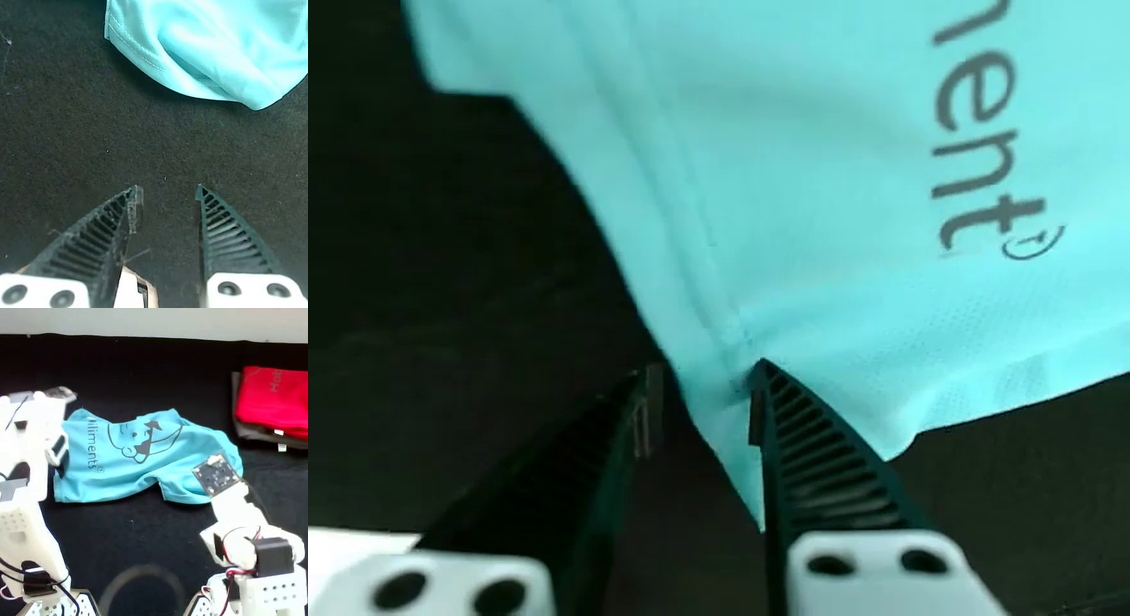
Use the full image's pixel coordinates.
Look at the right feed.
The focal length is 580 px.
Estimate the distance from the camera to the turquoise shirt at 822,192. Answer in a sentence.
Relative to the camera, the turquoise shirt at 822,192 sits at a depth of 11 cm.
distance from camera to point 619,310? Answer in a sentence.
Point 619,310 lies at roughly 12 cm from the camera.
What depth does the camera see point 1101,336 at? Answer in a sentence.
Measured from the camera, point 1101,336 is 13 cm away.
Which is more close to camera, point 709,458 or point 427,307? Answer in a sentence.
Between point 709,458 and point 427,307, the one more in the foreground is point 427,307.
From the viewpoint of this shot, is point 893,386 under 20 cm away?
Yes.
What's the z-distance of point 960,463 from the camera? Answer in a sentence.
From where the picture was taken, point 960,463 is about 16 cm away.
How far is point 503,254 from where the picture was taken? Answer in a sentence.
In this image, the depth of point 503,254 is roughly 11 cm.
